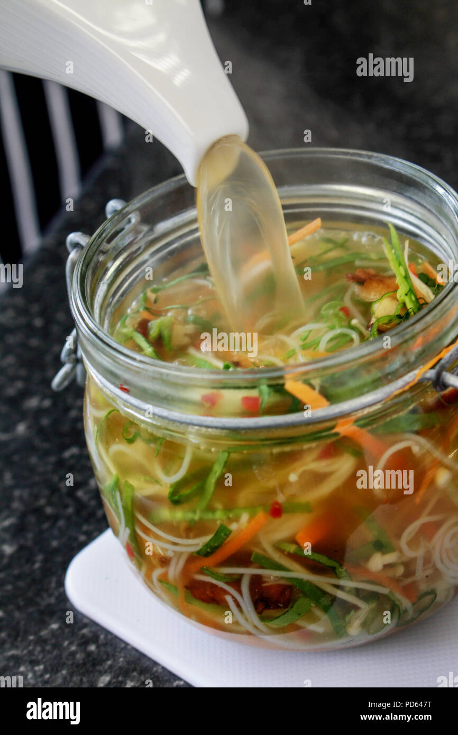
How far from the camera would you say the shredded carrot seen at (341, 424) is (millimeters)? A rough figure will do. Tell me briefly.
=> Somewhere near 349 millimetres.
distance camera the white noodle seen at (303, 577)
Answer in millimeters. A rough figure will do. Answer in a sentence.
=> Its depth is about 357 millimetres.
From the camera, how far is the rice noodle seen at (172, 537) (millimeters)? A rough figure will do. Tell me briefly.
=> Close to 367 millimetres.
